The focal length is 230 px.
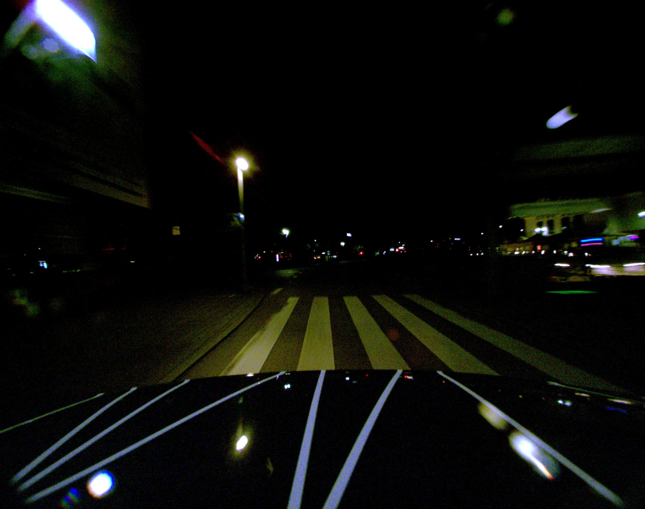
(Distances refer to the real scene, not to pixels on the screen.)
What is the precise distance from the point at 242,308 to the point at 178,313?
177 cm

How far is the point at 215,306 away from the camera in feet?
24.3

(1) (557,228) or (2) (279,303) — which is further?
(1) (557,228)

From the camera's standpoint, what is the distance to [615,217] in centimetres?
2750

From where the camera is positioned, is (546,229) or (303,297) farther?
(546,229)

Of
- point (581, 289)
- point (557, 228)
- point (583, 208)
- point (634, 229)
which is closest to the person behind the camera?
point (581, 289)

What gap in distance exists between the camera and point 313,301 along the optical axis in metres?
7.92

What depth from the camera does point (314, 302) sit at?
7.67 metres

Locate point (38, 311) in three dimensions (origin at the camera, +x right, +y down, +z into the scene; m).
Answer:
(-6.81, 1.29, 5.41)

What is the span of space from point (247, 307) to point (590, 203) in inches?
463

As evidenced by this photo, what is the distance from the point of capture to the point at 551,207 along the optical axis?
25.0ft

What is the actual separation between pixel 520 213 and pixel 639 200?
34.1m

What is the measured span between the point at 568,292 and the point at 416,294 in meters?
4.05

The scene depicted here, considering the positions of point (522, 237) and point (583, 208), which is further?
point (522, 237)

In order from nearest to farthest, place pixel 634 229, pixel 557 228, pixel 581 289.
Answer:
1. pixel 581 289
2. pixel 634 229
3. pixel 557 228

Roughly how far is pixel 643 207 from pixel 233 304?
4286 cm

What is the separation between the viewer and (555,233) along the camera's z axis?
29.4 metres

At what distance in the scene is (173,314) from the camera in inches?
257

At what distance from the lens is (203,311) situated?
22.5 ft

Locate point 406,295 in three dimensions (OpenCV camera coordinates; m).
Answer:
(2.88, 1.33, 7.91)

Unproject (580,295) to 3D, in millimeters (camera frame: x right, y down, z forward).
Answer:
(6929, 1041, 6119)

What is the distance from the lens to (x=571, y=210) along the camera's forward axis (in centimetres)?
757

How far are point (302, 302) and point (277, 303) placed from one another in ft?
2.76
